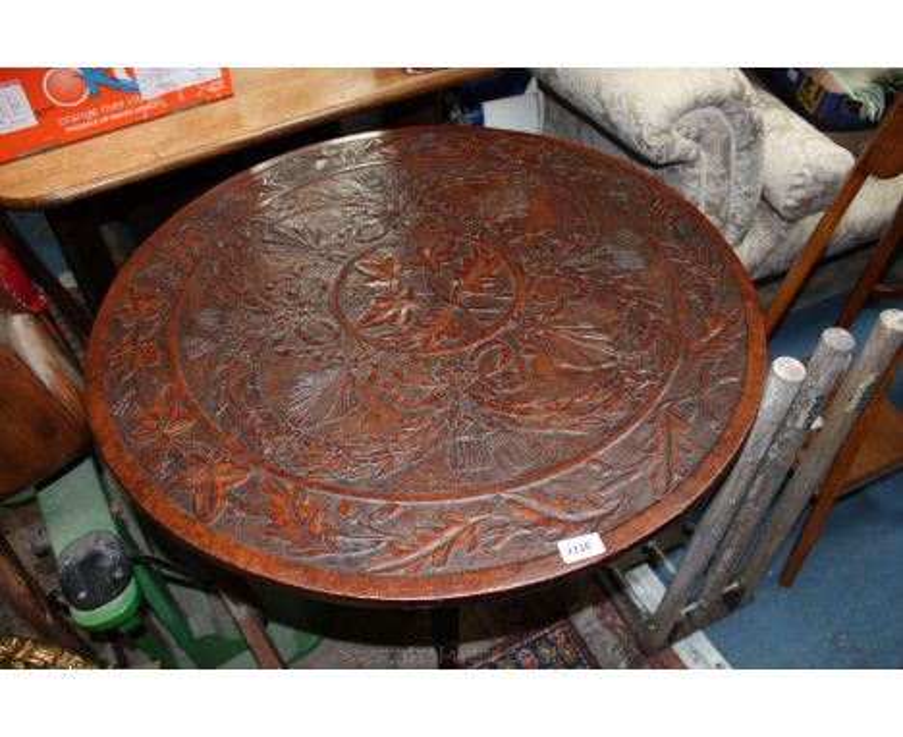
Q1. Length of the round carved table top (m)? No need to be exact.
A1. 0.8m.

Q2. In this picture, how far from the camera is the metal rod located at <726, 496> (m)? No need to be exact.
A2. 1.3m.

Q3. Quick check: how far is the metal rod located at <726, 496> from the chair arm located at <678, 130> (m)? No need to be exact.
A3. 0.6m.

